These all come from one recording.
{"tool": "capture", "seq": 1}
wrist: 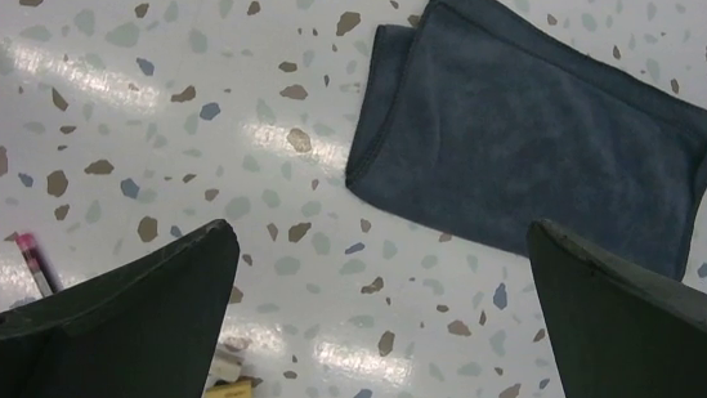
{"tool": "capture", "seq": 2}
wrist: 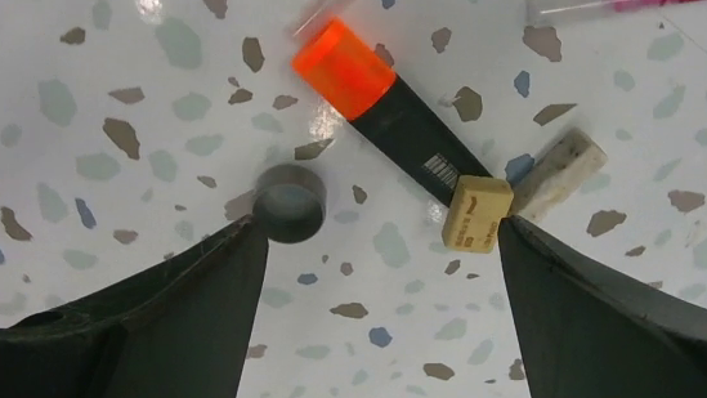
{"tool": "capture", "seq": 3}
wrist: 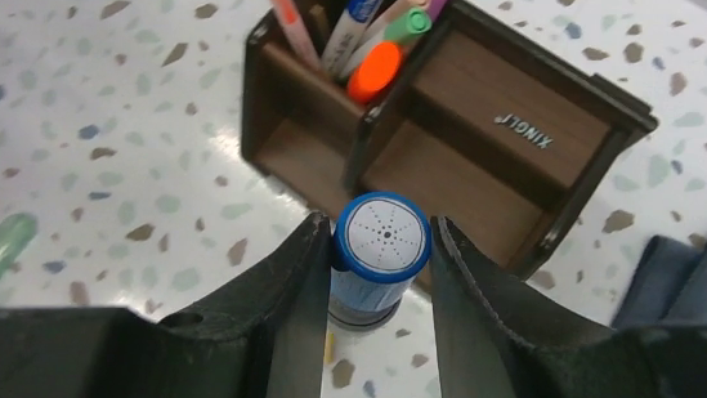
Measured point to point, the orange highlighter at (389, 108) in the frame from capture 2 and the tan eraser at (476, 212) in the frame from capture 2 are 2.3 in apart.
